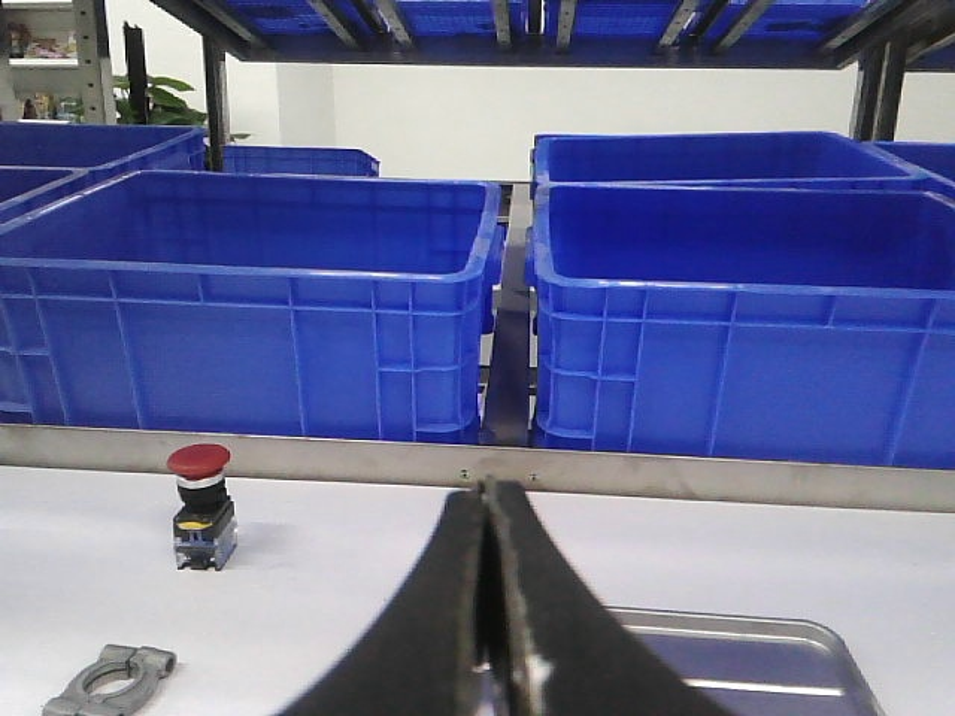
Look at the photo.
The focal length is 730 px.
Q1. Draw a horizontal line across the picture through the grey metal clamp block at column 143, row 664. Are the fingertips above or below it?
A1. Above.

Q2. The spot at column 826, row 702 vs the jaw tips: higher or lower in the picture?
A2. Lower.

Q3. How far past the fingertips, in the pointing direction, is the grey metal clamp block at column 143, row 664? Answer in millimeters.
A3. About 204 millimeters.

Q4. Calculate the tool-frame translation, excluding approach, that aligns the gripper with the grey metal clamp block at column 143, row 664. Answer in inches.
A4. Left by 6.9 inches, down by 8.8 inches.

